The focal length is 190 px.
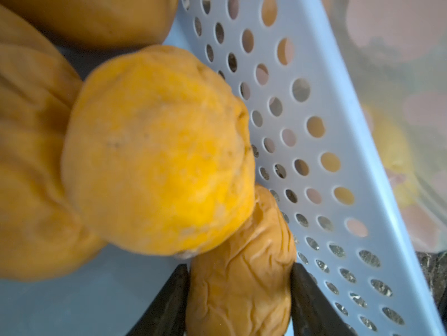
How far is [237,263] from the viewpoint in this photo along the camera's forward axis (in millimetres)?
73

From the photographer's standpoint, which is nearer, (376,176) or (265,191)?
(376,176)

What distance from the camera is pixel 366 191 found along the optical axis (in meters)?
0.066

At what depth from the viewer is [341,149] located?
0.067 m

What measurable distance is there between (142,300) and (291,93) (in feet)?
0.405

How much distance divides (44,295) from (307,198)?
0.130m

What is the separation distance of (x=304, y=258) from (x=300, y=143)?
0.253ft

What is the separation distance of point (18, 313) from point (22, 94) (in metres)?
0.092

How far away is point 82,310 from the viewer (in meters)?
0.098

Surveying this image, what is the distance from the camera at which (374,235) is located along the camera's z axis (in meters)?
0.070

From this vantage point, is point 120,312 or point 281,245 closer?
point 281,245

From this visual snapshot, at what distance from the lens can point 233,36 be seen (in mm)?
88

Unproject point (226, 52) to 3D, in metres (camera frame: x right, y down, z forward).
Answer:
(0.002, -0.056, 0.097)

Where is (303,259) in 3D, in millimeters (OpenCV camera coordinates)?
(53, 56, 120)

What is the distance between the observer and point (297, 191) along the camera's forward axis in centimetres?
9.4

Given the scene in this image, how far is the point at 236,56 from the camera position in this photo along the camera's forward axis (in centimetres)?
9.3

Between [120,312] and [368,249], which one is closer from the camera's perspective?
[368,249]
